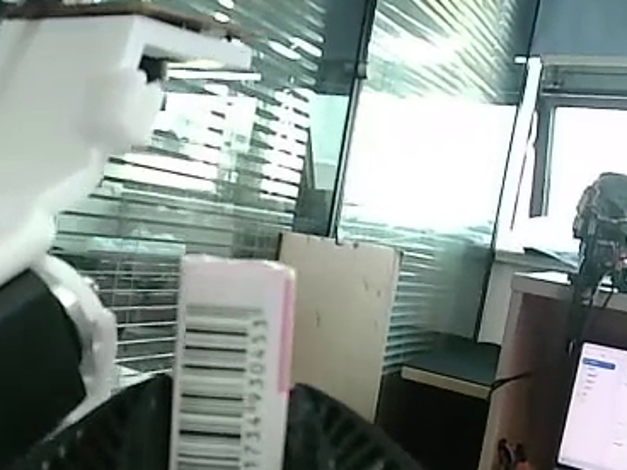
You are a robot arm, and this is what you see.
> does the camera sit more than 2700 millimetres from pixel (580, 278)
no
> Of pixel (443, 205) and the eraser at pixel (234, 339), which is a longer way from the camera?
Pixel (443, 205) is further away.
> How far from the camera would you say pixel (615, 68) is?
It's 1942 millimetres away.
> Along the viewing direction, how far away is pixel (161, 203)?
967 millimetres, roughly.
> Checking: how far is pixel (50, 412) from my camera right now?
Approximately 122 millimetres.
